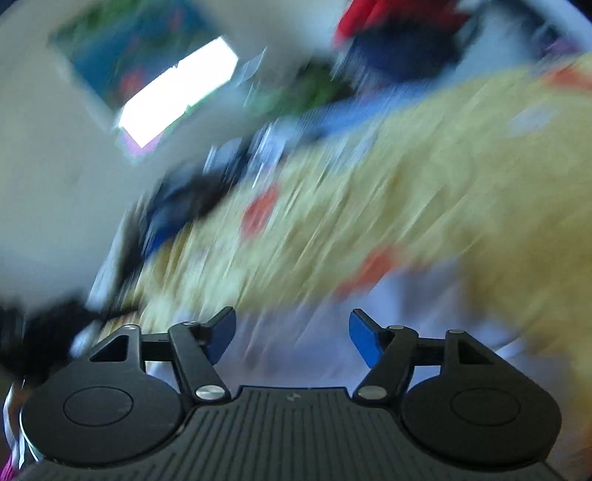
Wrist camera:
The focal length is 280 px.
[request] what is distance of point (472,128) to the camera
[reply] 256 millimetres.
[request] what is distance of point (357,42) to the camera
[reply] 1026 millimetres.
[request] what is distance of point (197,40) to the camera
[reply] 1711 millimetres.
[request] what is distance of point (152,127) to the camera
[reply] 1743 millimetres.
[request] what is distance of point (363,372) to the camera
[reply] 161 millimetres.
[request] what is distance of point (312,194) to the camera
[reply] 392 millimetres.
